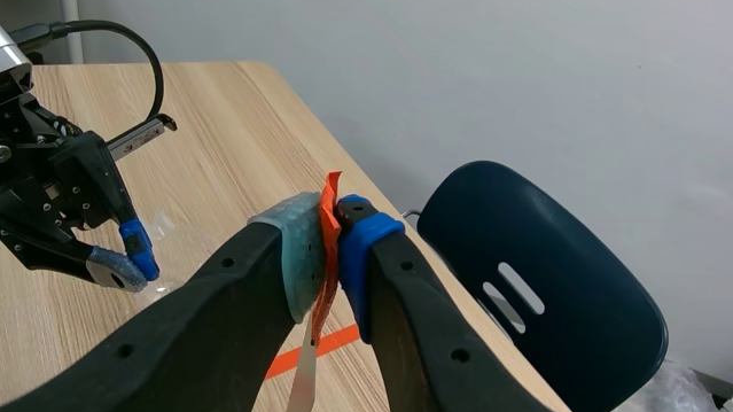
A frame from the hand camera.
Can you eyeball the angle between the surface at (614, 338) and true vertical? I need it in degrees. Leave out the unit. 18
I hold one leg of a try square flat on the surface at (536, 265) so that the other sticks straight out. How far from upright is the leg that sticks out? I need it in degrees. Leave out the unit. 79
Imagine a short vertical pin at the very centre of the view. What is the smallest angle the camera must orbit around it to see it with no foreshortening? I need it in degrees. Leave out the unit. 40
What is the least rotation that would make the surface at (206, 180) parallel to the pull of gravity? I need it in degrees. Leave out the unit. 90
